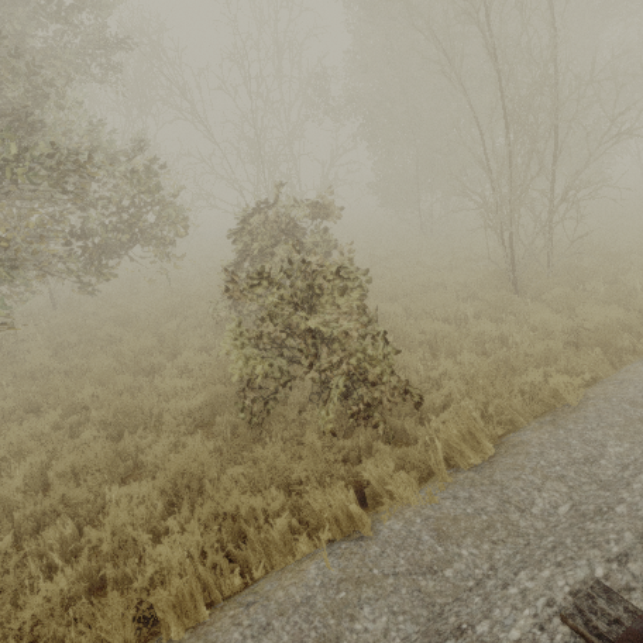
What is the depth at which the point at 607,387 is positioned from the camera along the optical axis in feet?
18.9

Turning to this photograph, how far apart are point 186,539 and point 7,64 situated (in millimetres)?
8426

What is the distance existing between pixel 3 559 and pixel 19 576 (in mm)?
586

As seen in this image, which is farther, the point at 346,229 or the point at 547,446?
the point at 346,229

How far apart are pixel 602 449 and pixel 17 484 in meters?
6.39

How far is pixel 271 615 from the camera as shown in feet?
11.2

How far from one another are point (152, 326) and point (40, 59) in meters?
6.80

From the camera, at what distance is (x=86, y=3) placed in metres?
10.4

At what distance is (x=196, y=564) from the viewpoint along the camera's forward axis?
4.30m

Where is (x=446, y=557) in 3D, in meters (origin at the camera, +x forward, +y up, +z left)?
(3.62, -1.79, -0.96)

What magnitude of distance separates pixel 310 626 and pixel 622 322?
23.7ft

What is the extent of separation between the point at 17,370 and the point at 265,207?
6066mm

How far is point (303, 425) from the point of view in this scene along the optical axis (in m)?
6.70

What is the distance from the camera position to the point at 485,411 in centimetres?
591

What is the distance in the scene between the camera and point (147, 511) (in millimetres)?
4855

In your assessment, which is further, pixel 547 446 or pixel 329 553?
pixel 547 446

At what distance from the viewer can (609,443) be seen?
15.1ft

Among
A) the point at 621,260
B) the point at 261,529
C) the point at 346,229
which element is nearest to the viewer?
the point at 261,529

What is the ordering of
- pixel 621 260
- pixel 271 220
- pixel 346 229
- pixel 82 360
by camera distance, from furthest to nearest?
pixel 346 229, pixel 621 260, pixel 82 360, pixel 271 220

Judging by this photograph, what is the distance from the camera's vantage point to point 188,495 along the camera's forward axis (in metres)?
5.07

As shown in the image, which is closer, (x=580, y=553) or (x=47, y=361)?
(x=580, y=553)

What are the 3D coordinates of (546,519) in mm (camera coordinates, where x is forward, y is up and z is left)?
(3837, -1603, -1840)

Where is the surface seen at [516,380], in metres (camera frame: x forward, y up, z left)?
(5.95, -0.74, -2.54)
